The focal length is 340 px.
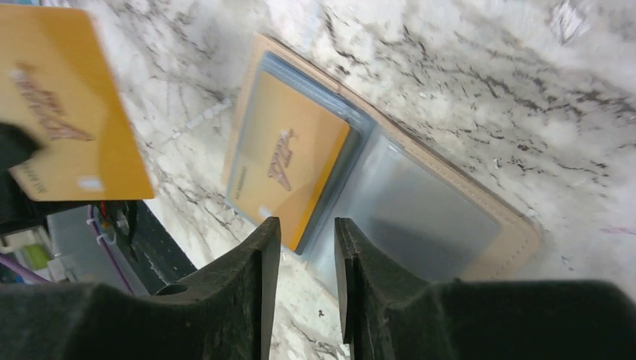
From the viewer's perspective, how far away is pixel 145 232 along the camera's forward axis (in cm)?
37.7

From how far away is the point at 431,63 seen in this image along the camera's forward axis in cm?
12.7

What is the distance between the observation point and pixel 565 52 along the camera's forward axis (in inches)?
3.93

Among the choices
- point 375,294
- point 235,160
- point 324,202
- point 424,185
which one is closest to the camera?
point 375,294

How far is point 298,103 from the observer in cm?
15.9

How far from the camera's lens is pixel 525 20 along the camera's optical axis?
4.11 inches

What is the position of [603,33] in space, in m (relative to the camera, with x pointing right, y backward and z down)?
(0.081, -0.093, -0.041)

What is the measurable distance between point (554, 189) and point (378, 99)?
7.4 centimetres

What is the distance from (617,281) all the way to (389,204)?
0.274 ft

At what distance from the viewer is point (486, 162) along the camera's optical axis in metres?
0.123

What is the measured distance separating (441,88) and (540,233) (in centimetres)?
6.3

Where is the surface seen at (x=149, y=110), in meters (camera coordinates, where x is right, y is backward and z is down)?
(-0.146, -0.294, -0.060)

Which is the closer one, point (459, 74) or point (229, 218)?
point (459, 74)

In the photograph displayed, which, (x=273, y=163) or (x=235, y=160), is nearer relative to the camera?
(x=273, y=163)

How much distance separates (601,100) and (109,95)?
0.530 feet

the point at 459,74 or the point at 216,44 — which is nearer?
the point at 459,74

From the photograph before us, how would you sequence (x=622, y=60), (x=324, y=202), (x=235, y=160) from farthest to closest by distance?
1. (x=235, y=160)
2. (x=324, y=202)
3. (x=622, y=60)

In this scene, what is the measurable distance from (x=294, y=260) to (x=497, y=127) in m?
0.141

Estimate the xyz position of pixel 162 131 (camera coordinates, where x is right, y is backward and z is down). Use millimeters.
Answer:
(-131, -286, -41)

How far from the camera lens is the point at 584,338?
0.099 ft

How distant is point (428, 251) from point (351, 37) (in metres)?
0.099

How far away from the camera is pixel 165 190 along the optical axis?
0.313 m

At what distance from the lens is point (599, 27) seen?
9.4 cm
